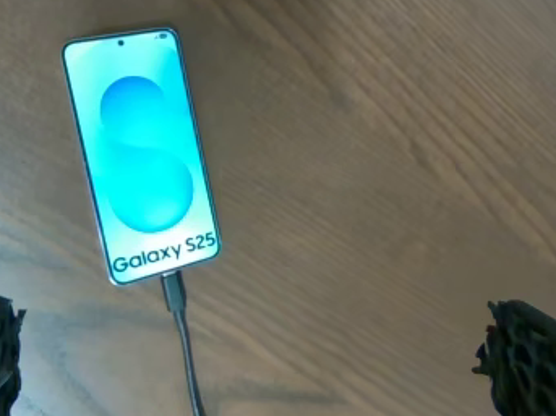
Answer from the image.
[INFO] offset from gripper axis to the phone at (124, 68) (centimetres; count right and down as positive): (-7.5, 2.3)
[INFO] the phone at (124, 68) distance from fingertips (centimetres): 23.9
